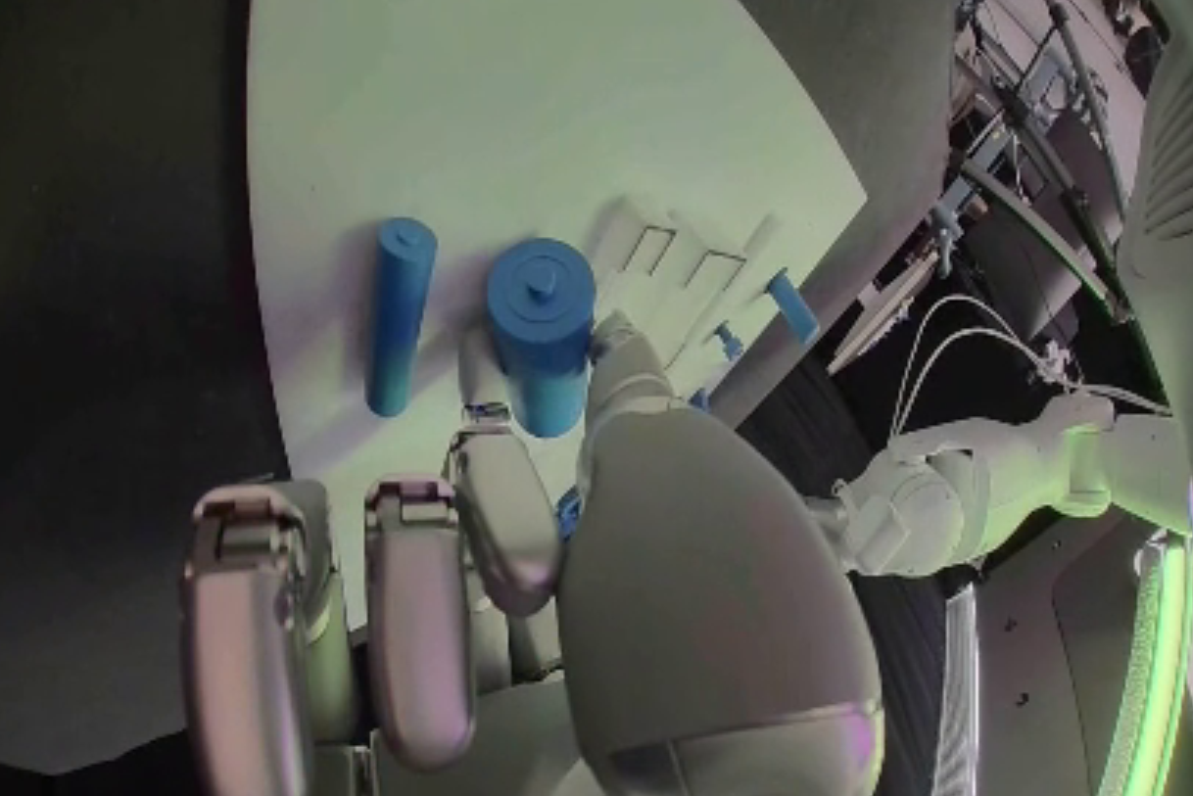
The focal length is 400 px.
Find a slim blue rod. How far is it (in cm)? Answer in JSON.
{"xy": [398, 312], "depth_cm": 8.6}
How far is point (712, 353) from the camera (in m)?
0.287
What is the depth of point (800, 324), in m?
0.226
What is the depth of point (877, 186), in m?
0.249
